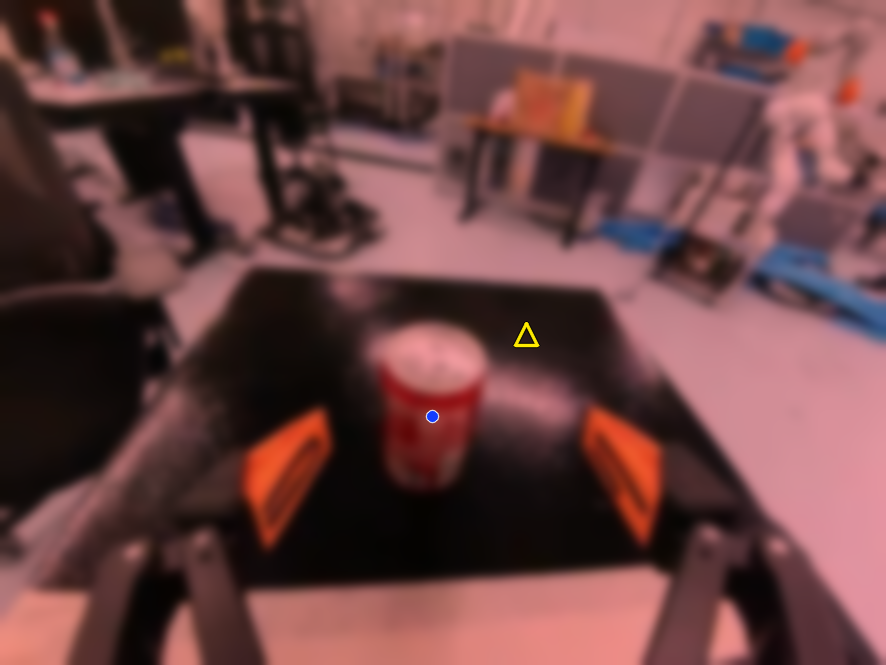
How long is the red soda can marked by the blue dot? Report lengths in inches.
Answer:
4.3
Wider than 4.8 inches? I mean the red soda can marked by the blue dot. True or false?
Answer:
false
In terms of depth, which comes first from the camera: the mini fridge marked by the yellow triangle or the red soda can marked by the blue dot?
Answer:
red soda can
